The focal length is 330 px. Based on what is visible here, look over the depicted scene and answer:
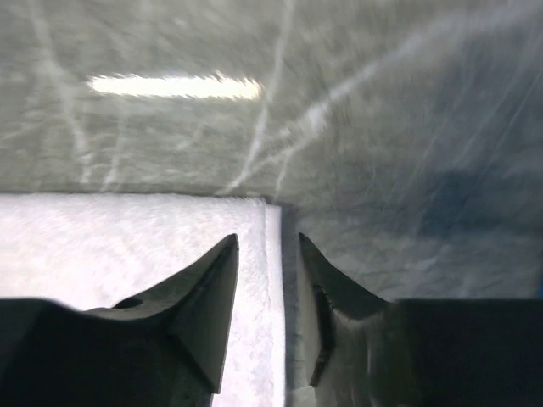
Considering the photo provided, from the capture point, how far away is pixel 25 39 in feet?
0.613

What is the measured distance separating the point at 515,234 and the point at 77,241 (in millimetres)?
258

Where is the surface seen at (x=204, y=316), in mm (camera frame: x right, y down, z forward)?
(-18, 28, 80)

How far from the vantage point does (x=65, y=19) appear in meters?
0.180

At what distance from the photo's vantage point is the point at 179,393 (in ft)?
0.221

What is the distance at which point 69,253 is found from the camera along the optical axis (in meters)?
0.214

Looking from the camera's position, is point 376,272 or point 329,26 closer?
point 329,26

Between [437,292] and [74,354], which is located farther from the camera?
[437,292]

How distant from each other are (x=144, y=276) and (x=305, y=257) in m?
0.135

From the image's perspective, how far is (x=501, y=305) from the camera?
0.110ft

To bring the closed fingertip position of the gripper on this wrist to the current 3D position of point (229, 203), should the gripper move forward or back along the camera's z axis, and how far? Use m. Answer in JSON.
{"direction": "forward", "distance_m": 0.045}

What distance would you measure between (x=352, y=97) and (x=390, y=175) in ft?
0.150

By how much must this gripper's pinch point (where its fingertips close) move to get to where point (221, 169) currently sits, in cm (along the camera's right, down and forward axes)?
(-2.7, -3.7, 4.3)

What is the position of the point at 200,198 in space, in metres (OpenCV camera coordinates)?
(-0.046, -0.002, 0.197)

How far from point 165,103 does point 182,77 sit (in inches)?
0.70

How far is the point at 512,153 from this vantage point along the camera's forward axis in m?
0.168

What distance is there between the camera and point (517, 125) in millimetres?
164

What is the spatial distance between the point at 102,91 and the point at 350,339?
20.0cm

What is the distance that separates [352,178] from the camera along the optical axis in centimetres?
18.3

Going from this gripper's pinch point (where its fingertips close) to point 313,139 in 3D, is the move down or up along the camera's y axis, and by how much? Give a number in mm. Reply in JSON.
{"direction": "up", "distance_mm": 52}

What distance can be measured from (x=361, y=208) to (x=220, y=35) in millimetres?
119

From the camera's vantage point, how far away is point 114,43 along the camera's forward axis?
0.180 metres

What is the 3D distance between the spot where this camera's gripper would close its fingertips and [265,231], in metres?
0.044

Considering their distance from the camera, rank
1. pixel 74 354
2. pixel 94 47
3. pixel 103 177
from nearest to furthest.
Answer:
pixel 74 354 < pixel 94 47 < pixel 103 177

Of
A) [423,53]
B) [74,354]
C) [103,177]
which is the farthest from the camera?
[103,177]

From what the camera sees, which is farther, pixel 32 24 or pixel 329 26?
pixel 32 24

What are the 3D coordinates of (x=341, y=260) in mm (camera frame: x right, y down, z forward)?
(37, 35, 198)
